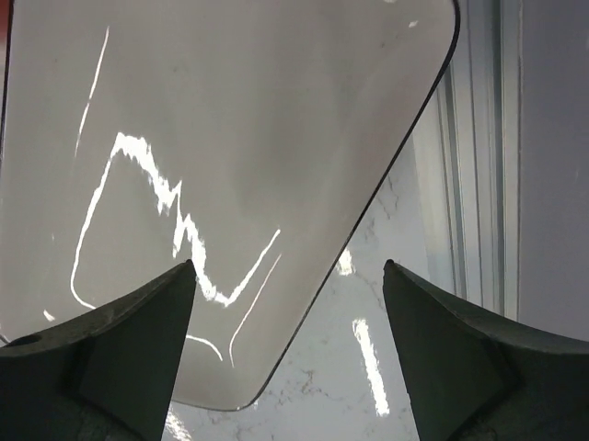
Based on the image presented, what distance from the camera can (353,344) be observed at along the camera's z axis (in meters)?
0.237

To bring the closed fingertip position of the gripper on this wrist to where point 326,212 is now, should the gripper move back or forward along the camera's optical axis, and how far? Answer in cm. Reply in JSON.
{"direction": "forward", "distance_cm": 4.4}

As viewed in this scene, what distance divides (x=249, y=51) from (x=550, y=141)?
0.151 metres

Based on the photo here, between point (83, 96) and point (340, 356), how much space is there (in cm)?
21.3

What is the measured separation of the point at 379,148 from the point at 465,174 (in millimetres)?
64

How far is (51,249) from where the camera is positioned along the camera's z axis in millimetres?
208

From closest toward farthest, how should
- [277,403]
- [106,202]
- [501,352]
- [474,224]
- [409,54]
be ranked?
1. [501,352]
2. [409,54]
3. [106,202]
4. [474,224]
5. [277,403]

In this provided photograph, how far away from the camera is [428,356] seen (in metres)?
0.101

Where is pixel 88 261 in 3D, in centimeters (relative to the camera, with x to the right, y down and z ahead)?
(-12.1, 2.4, 21.1)

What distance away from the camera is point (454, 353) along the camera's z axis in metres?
0.084

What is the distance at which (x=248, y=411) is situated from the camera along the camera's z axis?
269 millimetres

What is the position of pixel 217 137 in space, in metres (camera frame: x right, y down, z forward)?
(-0.037, -0.042, 0.178)

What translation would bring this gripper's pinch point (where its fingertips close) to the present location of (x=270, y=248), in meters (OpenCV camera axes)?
(-0.011, -0.005, 0.057)

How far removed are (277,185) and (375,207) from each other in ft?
0.178

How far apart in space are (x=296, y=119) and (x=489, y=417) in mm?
141

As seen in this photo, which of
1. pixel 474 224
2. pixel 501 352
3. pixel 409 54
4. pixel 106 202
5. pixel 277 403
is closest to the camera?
pixel 501 352

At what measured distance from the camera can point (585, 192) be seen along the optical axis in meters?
0.160

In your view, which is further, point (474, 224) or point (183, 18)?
point (474, 224)

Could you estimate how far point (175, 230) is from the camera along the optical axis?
20.1 centimetres

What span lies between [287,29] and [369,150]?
0.065 meters

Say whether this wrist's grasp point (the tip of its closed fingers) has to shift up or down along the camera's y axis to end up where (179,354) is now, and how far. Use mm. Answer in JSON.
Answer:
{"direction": "down", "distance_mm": 27}

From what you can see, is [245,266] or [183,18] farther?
[245,266]

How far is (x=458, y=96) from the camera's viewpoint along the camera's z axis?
0.184m

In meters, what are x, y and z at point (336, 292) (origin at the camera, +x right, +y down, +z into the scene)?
(0.026, 0.043, 0.219)

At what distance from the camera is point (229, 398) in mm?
261

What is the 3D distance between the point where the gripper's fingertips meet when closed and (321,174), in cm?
6.0

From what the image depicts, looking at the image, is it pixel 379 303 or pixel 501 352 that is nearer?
pixel 501 352
